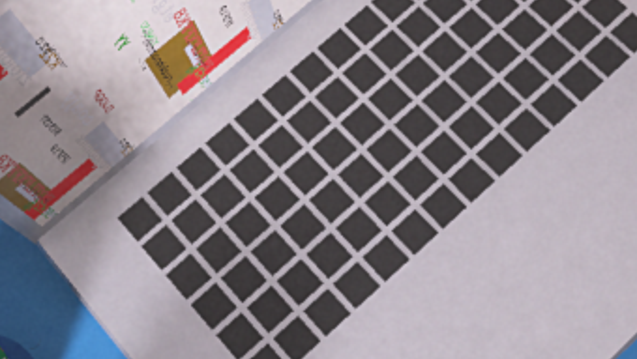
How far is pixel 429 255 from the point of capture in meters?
0.445

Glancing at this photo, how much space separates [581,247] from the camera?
0.444 meters

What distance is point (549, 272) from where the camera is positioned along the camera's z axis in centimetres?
44.2

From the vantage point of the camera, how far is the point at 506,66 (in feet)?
1.533

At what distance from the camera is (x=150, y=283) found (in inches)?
17.57

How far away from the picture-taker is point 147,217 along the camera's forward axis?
1.487 ft
